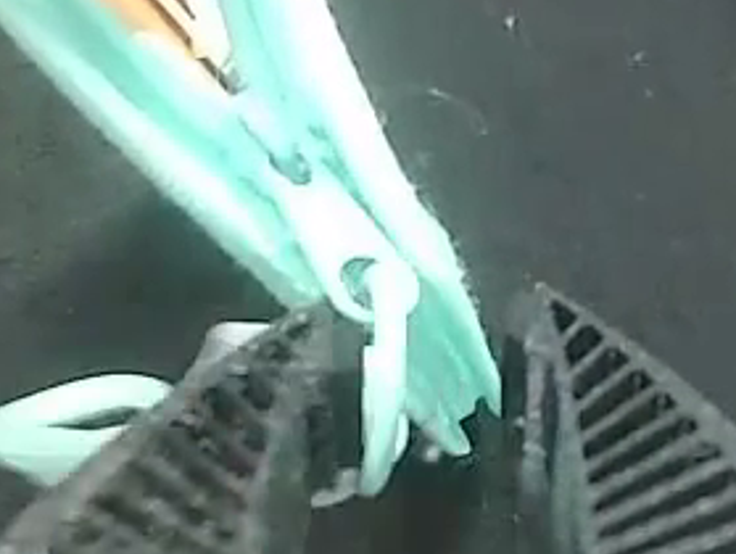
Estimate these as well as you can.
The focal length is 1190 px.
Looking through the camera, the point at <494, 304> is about 35.0cm away.
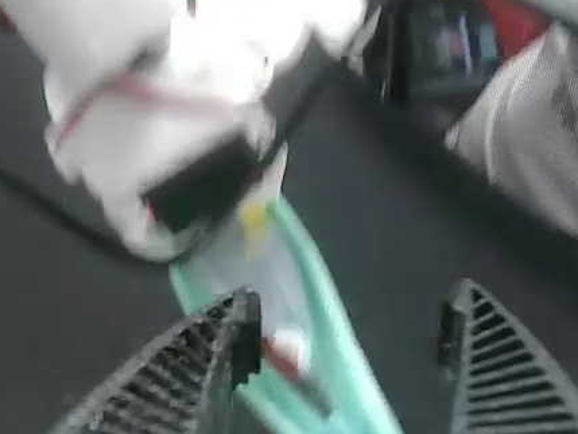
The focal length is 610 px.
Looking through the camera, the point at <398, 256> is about 45.9cm away.
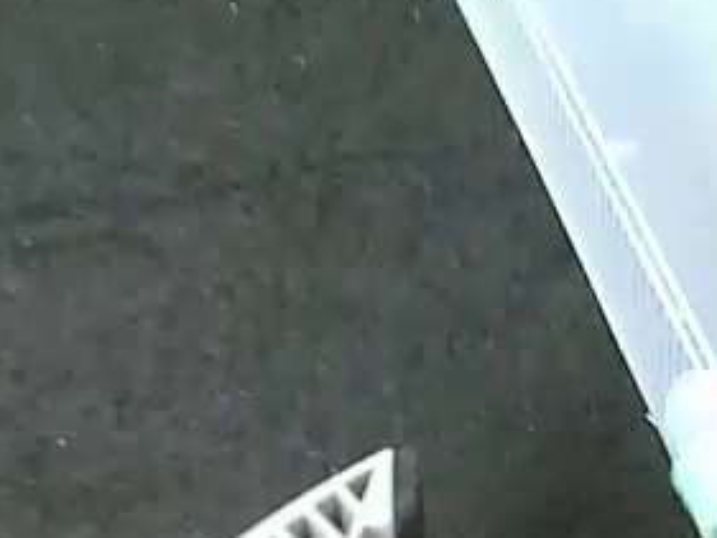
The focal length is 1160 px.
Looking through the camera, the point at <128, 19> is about 21.4cm away.
